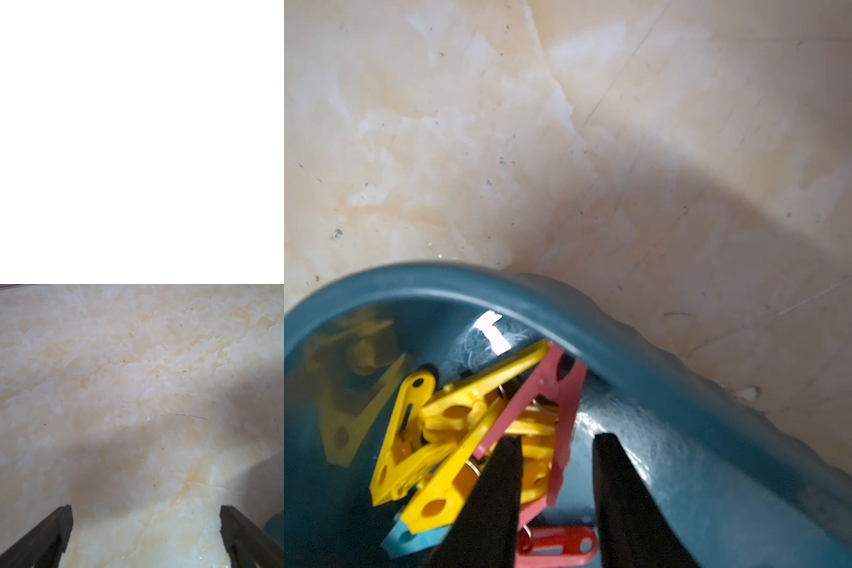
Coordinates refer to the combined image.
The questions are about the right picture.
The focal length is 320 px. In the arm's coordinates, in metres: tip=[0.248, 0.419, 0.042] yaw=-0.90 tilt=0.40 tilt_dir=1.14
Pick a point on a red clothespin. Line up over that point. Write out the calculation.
Red clothespin: pixel (553, 388)
Spot straight below the gripper: (559, 443)
Error right in the picture: about -0.001 m
Error up in the picture: about 0.019 m
Picture right, in the arm's axes = (cos(yaw), sin(yaw)) = (cos(-0.90), sin(-0.90)) = (0.622, -0.783)
Picture up, in the arm's axes = (-sin(yaw), cos(yaw)) = (0.783, 0.622)
Move = error right * picture right + error up * picture up = -0.001 * (0.622, -0.783) + 0.019 * (0.783, 0.622) = (0.014, 0.013) m
Target = tip + move = (0.248, 0.419) + (0.014, 0.013) = (0.262, 0.432) m
Distance to move = sqrt(0.014^2 + 0.013^2) = 0.019 m
Already lined up (within 0.02 m)? 0.019 < 0.02, so yes
